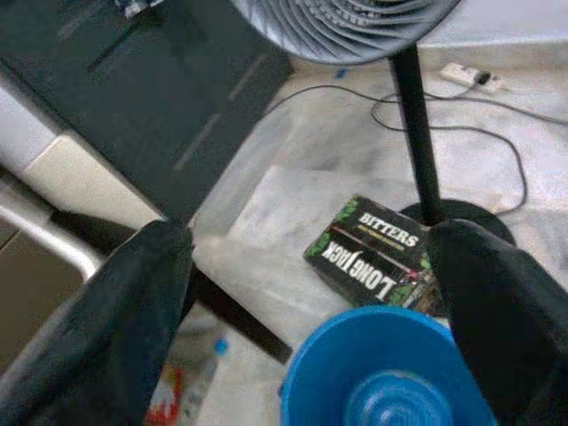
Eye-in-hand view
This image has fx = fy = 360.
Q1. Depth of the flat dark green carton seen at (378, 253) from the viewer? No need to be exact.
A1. Roughly 67 cm.

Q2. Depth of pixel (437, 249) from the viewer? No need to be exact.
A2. Roughly 10 cm.

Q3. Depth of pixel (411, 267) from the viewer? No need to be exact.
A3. Roughly 62 cm.

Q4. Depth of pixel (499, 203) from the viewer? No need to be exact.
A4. Roughly 77 cm.

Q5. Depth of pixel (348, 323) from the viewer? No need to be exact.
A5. Roughly 54 cm.

